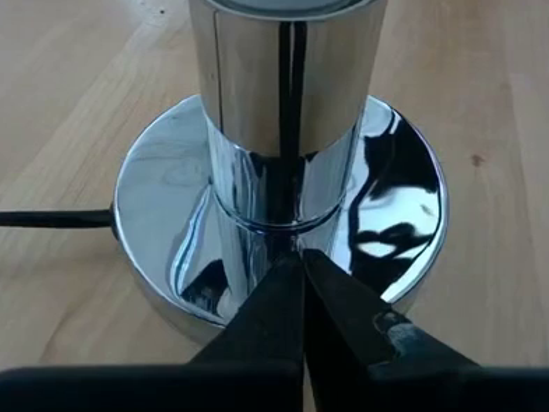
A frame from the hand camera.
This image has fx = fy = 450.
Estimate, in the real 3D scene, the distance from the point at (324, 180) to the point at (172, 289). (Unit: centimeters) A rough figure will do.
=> Roughly 5 centimetres
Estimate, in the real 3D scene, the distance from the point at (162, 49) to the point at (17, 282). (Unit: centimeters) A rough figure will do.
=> Roughly 12 centimetres
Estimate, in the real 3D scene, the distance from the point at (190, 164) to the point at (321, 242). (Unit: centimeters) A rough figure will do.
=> Roughly 5 centimetres
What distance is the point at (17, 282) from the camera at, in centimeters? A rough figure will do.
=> Roughly 13 centimetres
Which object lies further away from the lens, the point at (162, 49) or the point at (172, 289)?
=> The point at (162, 49)
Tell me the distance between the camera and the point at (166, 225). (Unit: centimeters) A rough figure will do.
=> Roughly 13 centimetres
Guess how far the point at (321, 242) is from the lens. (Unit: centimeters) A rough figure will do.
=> Roughly 13 centimetres
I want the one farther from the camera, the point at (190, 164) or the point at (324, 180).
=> The point at (190, 164)
